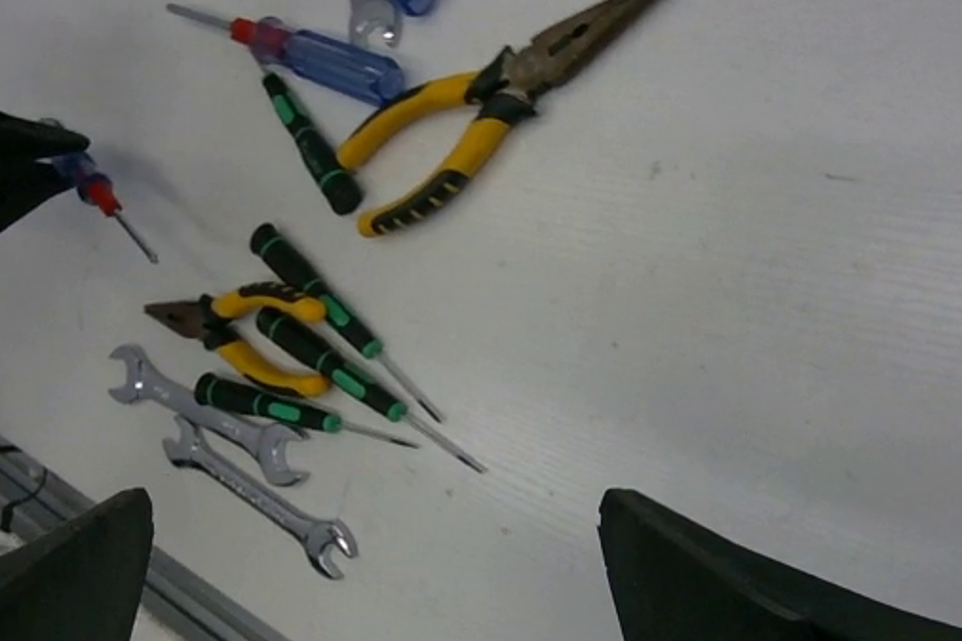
(1) If x runs from the photo's left edge rightward, is the blue-handled screwdriver @ 337,65's x minus the pliers @ 518,78's x positive?
Solution: No
(2) On the horizontal interval spanning the centers of the blue-handled screwdriver @ 337,65 and the pliers @ 518,78, which end, left or right, is the pliers @ 518,78 at?
Solution: Right
